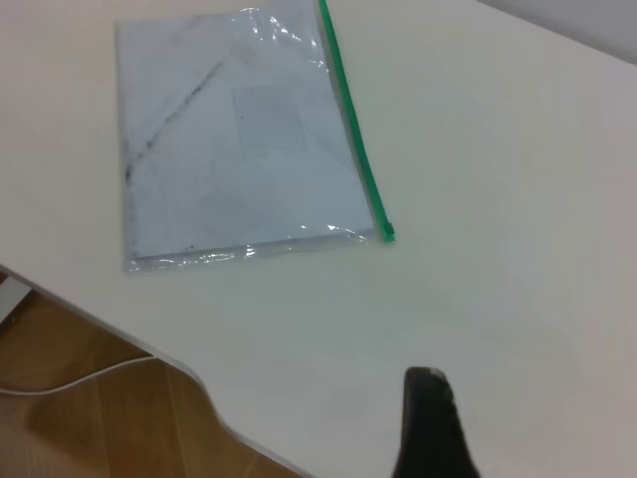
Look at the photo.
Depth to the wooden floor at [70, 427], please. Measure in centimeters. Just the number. 123.2
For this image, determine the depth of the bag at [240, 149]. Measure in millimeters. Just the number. 589
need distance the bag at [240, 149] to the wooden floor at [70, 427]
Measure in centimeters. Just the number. 89.5
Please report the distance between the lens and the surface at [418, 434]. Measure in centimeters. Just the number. 9.8
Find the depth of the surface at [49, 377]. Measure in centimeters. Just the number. 128.2
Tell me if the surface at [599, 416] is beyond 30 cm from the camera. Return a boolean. True
